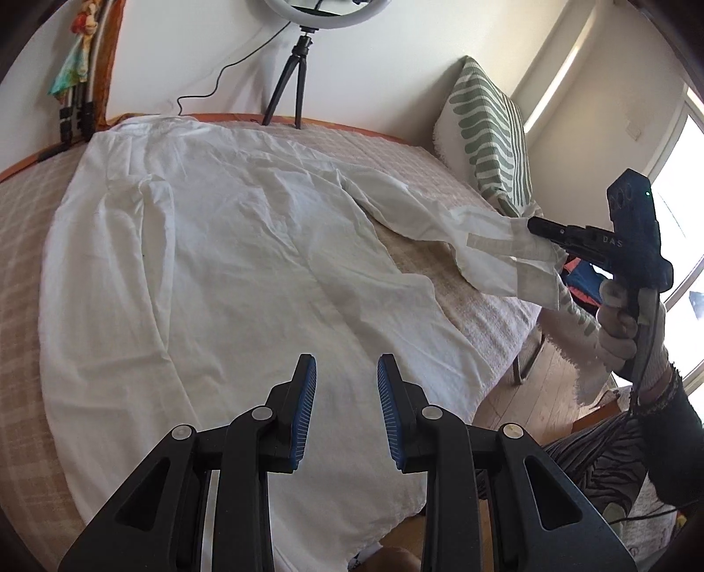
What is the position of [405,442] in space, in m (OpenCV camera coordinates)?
(0.017, 0.042, 0.066)

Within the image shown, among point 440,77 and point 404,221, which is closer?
point 404,221

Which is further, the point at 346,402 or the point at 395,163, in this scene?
the point at 395,163

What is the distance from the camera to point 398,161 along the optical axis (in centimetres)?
56.3

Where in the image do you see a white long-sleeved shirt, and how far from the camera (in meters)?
(211, 246), 0.207 meters

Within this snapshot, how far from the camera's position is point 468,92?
2.047 ft

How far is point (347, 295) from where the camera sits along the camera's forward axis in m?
0.22

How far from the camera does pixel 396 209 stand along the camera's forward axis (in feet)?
1.11

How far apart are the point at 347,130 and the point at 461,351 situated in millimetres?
612

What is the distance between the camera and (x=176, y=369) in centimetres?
13.8

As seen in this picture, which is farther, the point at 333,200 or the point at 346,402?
the point at 333,200

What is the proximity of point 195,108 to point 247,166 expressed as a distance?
291mm

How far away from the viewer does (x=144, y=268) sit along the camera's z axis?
15.2 cm

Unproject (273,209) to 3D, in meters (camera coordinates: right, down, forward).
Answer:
(-0.074, -0.084, 0.262)

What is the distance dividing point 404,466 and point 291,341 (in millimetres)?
134

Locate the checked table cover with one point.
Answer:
(26,219)

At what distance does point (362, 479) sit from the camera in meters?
0.14

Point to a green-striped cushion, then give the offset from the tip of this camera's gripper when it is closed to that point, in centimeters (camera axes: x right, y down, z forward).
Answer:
(489, 136), offset (44.5, -51.4, 52.3)

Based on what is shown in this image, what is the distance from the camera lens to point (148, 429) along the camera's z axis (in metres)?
0.10

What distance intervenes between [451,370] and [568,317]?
622 millimetres
